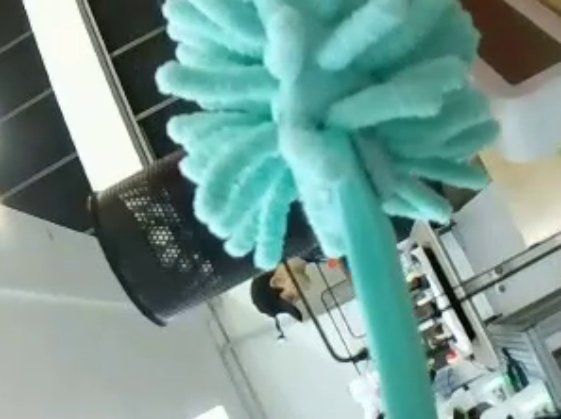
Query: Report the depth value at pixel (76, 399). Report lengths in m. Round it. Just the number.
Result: 3.2
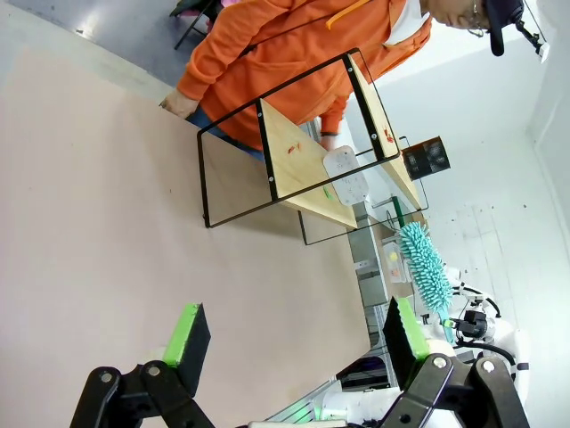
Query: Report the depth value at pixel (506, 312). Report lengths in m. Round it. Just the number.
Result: 2.2
